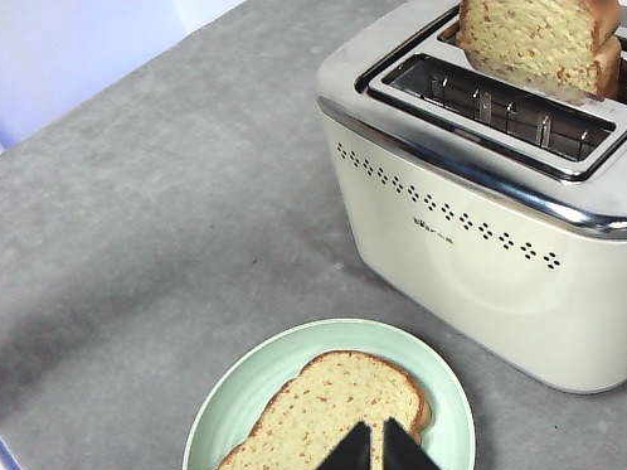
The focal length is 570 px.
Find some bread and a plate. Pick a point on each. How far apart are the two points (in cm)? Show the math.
Bread: at (549, 44), depth ≈ 33.2 cm
Plate: at (228, 415), depth ≈ 41.8 cm
Difference in the image plane ≈ 31.4 cm
Depth difference = 41.8 - 33.2 = 8.6 cm
Total distance = √(difference in the image plane² + depth difference²) = √(31.4² + 8.6²) = 32.6 cm
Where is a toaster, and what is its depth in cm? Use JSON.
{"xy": [547, 221], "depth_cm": 27.8}
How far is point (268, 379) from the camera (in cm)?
43.3
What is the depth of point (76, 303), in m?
0.537
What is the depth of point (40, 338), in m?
0.517
